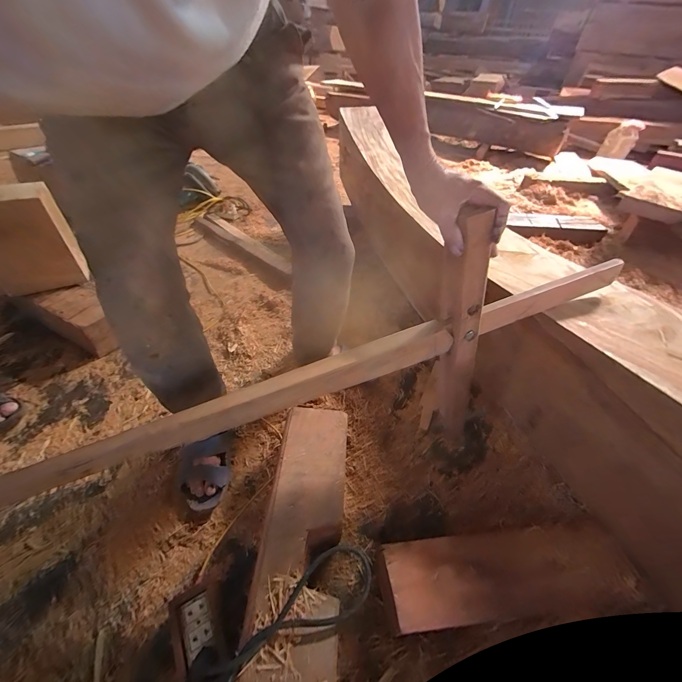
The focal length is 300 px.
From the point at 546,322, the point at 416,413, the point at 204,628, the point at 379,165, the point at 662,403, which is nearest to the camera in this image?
the point at 662,403

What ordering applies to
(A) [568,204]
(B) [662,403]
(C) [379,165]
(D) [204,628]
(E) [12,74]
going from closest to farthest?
1. (E) [12,74]
2. (B) [662,403]
3. (D) [204,628]
4. (C) [379,165]
5. (A) [568,204]

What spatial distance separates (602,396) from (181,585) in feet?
2.649

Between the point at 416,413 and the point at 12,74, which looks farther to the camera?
the point at 416,413

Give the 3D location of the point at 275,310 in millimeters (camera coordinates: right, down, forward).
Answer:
(-237, -110, 1084)

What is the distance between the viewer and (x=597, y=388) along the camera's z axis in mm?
511

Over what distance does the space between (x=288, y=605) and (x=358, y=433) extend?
38.0 cm

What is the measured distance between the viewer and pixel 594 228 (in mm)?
1606

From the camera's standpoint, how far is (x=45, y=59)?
18.4 centimetres

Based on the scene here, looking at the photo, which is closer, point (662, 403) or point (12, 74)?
point (12, 74)

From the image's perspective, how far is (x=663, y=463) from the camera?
0.447m

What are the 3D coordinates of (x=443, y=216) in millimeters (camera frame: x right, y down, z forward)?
(140, -170, 409)

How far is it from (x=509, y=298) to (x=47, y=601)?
99.1cm

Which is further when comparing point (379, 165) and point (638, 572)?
point (379, 165)

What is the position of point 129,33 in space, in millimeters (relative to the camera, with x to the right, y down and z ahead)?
(-134, -194, 189)

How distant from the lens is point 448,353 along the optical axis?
568 mm

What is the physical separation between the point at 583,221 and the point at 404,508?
1.860 meters

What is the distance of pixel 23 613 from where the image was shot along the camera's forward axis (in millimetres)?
495

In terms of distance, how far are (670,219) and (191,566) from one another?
2.249 m

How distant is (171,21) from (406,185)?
1.045 m

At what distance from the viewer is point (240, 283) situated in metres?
1.225

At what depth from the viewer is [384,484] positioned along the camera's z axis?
0.681 meters

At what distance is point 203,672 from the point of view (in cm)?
44.2
